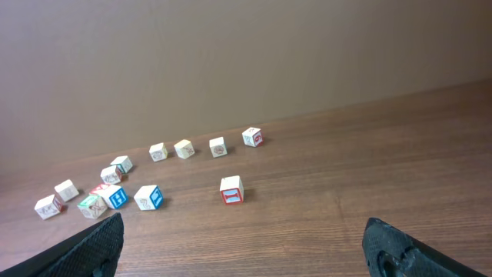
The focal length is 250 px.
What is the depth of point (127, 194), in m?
0.485
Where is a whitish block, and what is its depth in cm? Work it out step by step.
Location: (48, 206)
Opposite edges: (44, 198), (52, 216)
Apparent span = √((52 − 44)² + (216 − 198)²) = 20 px
Physical span ≈ 3.9 cm
Depth = focal length × physical span / apparent span = 250 × 3.9 / 20 = 48.8 cm
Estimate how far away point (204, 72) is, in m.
0.582
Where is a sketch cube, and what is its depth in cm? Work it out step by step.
Location: (93, 207)
Opposite edges: (83, 214), (102, 199)
Apparent span = √((102 − 83)² + (214 − 199)²) = 24 px
Physical span ≈ 4.1 cm
Depth = focal length × physical span / apparent span = 250 × 4.1 / 24 = 42.7 cm
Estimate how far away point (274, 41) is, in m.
0.540
